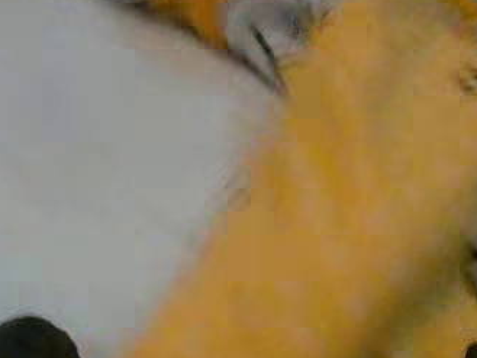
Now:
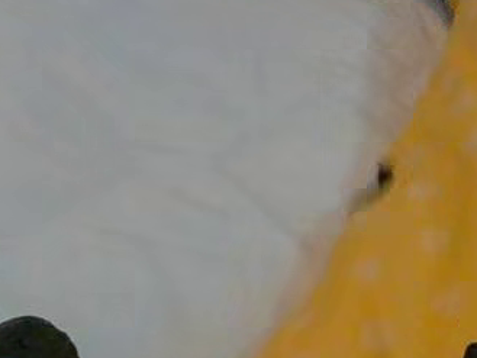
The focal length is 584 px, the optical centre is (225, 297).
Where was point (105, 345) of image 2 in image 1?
[29, 312]
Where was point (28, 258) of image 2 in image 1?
out of view
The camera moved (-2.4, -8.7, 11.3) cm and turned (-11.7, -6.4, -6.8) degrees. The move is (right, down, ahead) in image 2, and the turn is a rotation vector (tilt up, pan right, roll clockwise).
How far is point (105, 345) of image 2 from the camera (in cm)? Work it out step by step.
Match in image 1: (29, 312)
Lens distortion: small
Without the rotation = (29, 312) rotated by (11.7, 6.4, 6.8) degrees = (103, 174)
Shift in y = 174 − 345 = -171 px
Pixels from centre = 174 − 297 = -123 px
Depth = (focal length × move down − pixels from centre × move ahead) ÷ shift = (584 × (-8.7) − (-123) × 11.3) ÷ (-171) = (-5080.8 − (-1389.9)) ÷ (-171) = -3690.9 ÷ (-171) = 21.6 cm
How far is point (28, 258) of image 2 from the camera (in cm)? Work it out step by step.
Match in image 1: out of view, so can't triangulate
Depth ≈ 22.7 cm
